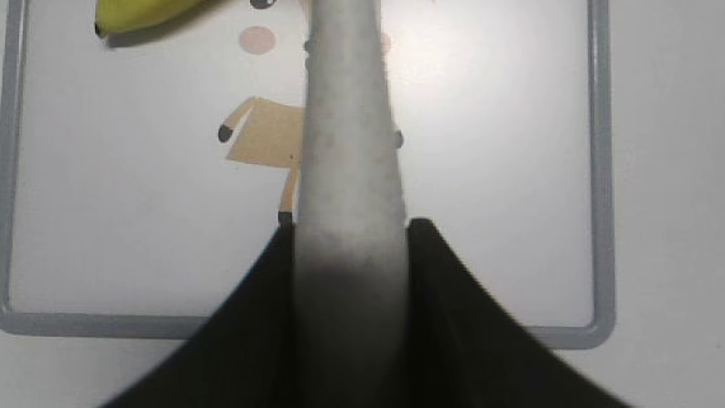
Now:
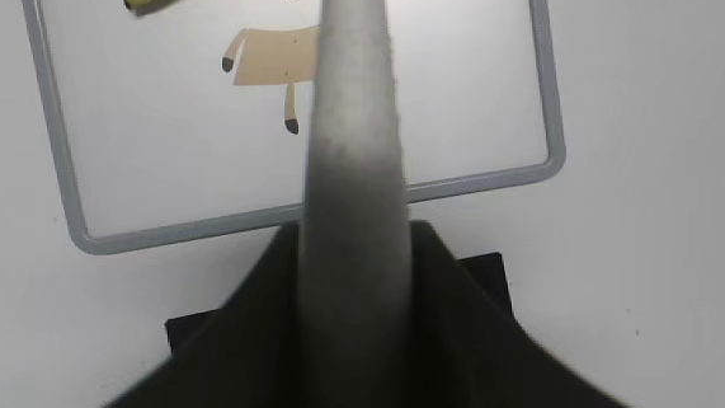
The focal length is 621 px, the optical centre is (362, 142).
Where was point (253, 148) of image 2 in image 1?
[233, 237]
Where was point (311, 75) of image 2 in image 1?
hidden
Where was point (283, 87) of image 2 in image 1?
[285, 171]
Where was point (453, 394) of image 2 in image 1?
on the gripper
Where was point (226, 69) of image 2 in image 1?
[222, 138]
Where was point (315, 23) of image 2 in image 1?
hidden
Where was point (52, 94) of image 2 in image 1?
[13, 132]
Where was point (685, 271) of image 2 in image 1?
out of view
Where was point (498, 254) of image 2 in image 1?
out of view
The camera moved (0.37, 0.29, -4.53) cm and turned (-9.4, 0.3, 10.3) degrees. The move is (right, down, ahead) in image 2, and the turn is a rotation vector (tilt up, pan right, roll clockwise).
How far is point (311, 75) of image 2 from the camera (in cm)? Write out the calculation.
In image 1: hidden, so can't triangulate
Depth by eye ≈ 27.3 cm
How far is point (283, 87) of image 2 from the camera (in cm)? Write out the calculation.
In image 1: (285, 171)
Lens distortion: small
Without the rotation = (285, 171) rotated by (9.4, -0.3, -10.3) degrees = (279, 83)
Disparity in x = 279 - 283 = -4 px, too small to triangulate
Depth by eye ≈ 27.3 cm
